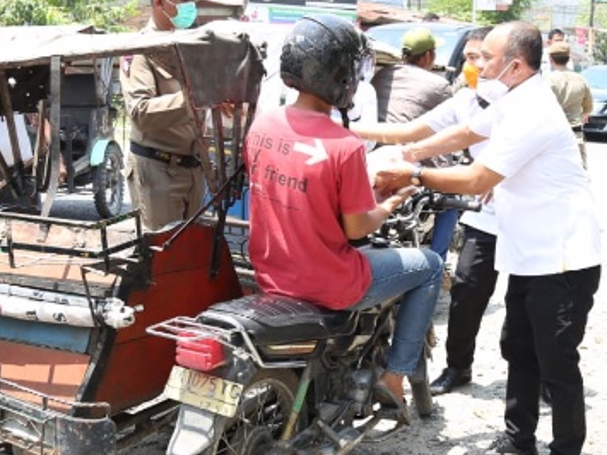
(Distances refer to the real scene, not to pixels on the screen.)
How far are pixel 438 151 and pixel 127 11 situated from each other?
21280 millimetres

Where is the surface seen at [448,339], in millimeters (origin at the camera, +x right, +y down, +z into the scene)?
(837, 644, 5100)

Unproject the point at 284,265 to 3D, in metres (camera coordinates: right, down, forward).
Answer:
(-0.07, 0.15, 3.45)

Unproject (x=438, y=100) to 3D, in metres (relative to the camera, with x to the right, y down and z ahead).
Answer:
(0.90, -0.85, 5.94)

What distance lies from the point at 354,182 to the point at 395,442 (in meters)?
1.69

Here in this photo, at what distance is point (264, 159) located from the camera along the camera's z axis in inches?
132

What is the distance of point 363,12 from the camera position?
3415 centimetres

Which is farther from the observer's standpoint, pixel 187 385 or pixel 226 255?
pixel 226 255

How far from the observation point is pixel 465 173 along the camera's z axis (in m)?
3.57

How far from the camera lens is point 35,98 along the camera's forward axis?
14.2 feet

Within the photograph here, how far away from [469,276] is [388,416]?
1176 mm

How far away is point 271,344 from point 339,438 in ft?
2.17

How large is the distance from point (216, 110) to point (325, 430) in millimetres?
1367

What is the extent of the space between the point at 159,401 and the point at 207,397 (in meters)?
0.45

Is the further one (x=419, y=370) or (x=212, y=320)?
(x=419, y=370)

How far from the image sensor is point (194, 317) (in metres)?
3.55

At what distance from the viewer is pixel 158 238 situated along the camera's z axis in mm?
3296

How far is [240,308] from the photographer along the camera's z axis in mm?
3239

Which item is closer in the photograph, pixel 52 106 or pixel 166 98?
pixel 52 106

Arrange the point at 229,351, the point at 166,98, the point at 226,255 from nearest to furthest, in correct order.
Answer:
the point at 229,351
the point at 226,255
the point at 166,98

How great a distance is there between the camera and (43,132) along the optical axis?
4434 mm

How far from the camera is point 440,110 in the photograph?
4.86m

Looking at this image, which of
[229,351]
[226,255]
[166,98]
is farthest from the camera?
[166,98]
